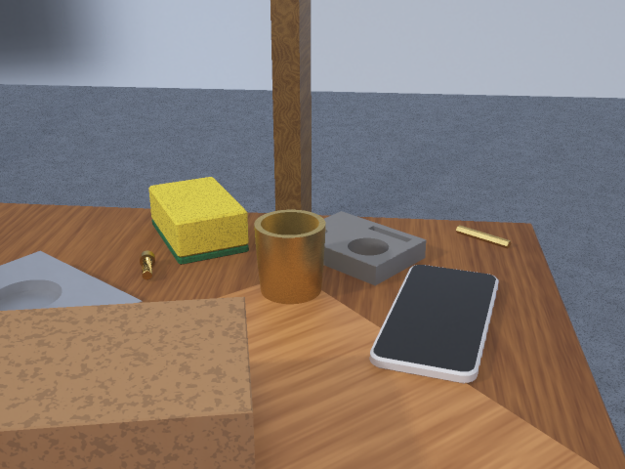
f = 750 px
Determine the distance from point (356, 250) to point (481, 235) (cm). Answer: 11.5 cm
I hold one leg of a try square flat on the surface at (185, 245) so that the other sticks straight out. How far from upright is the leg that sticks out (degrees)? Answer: 90 degrees
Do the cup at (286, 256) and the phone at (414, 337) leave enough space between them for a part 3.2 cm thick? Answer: yes
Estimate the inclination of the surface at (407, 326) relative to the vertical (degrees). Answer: 90 degrees
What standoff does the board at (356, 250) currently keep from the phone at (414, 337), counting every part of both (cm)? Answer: 1.0 cm
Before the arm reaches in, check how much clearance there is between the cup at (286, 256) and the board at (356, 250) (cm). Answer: 2.4 cm
